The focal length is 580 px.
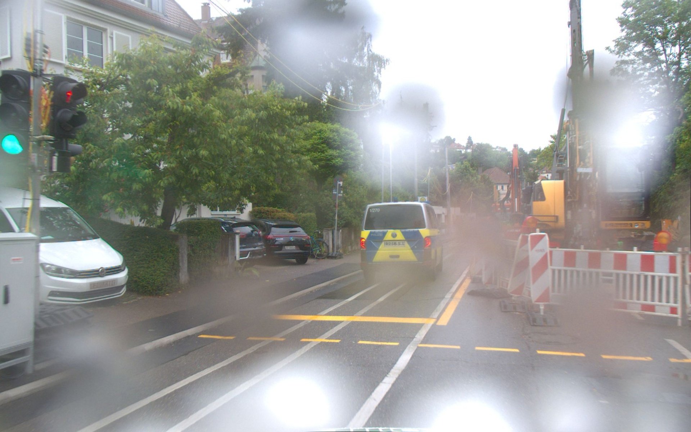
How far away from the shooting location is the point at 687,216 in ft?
95.3

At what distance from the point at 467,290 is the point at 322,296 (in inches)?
122

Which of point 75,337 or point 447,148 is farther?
point 447,148

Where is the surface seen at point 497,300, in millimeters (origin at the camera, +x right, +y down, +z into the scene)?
(2782, 1606, 11081)

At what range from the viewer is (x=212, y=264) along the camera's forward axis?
13.5 metres

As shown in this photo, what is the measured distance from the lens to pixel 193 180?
12.6 meters

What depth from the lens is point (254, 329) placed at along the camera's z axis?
335 inches

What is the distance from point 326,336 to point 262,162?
21.5 feet

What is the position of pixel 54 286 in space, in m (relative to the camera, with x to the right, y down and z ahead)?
(-4.70, 1.12, 9.21)

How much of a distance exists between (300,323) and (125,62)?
233 inches

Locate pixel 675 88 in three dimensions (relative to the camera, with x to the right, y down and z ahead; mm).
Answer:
(18481, -6748, 33127)

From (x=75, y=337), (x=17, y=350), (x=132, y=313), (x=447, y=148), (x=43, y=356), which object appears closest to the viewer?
(x=17, y=350)

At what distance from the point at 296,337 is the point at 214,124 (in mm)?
4785

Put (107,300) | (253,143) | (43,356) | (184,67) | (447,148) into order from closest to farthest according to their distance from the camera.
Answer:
(43,356), (107,300), (184,67), (253,143), (447,148)

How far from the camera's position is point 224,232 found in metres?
14.2

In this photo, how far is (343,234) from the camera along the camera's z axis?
82.1 feet

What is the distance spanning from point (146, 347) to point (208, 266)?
6465 mm

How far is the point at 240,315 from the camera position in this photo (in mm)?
9525

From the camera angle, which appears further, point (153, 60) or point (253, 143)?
point (253, 143)

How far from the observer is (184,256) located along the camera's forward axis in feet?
41.2

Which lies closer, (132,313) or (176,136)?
(132,313)

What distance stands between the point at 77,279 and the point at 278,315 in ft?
11.0

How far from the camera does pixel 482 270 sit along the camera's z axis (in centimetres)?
1441
